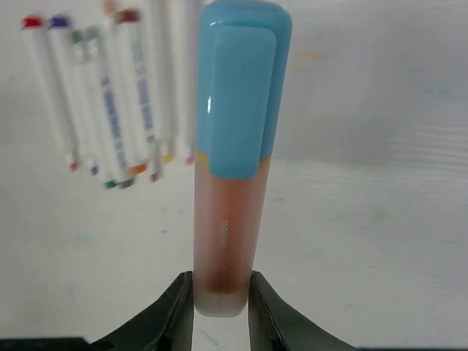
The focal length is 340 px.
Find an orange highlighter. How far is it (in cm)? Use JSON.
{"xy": [245, 33], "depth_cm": 7.8}
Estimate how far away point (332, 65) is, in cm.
17.8
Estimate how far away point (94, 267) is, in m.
0.338
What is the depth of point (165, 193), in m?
0.260
